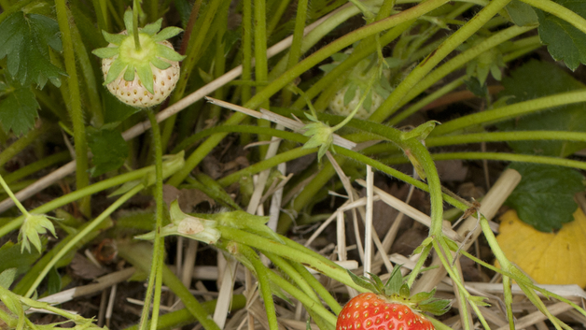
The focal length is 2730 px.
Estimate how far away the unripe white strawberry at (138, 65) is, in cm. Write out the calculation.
Edges: (137, 11), (138, 108)
True size: about 2.7 cm
Apparent size = sqrt((138 - 137)^2 + (108 - 11)^2) = 97 px
Distance = focal length * true size / apparent size = 2730 * 2.7 / 97 = 76.0 cm
